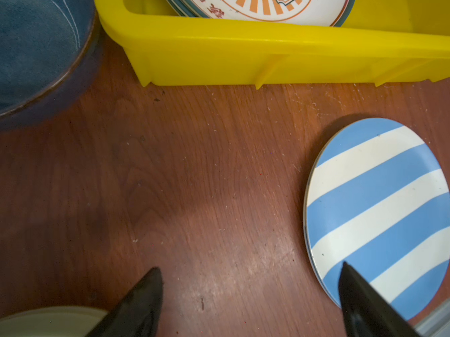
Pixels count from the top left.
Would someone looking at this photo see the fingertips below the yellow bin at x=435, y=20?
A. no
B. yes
B

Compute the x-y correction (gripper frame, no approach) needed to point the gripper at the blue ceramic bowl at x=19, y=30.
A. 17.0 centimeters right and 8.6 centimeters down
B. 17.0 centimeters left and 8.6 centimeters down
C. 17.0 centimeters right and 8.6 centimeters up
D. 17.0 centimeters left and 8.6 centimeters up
D

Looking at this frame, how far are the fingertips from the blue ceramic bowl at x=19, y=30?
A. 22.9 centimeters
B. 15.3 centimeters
A

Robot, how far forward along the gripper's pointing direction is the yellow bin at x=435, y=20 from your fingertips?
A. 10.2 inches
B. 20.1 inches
A

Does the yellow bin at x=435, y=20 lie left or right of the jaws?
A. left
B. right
B

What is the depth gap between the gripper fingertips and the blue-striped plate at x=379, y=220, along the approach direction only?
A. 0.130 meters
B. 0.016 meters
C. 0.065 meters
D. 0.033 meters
A

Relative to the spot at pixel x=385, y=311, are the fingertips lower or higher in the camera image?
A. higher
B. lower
A

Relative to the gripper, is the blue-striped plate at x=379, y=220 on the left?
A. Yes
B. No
B

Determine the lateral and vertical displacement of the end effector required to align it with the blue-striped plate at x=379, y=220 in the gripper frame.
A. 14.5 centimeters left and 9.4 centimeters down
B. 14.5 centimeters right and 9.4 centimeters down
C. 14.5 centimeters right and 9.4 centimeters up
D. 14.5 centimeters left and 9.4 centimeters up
B

